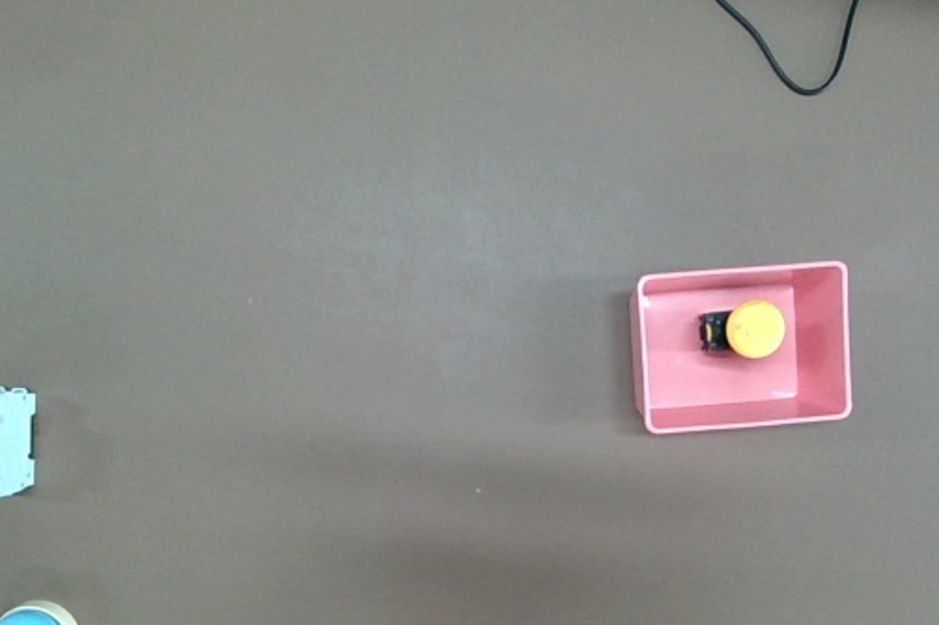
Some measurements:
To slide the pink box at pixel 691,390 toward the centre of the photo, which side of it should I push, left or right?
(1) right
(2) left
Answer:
1
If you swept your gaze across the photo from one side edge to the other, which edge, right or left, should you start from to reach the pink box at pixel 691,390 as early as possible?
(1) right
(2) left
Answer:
1
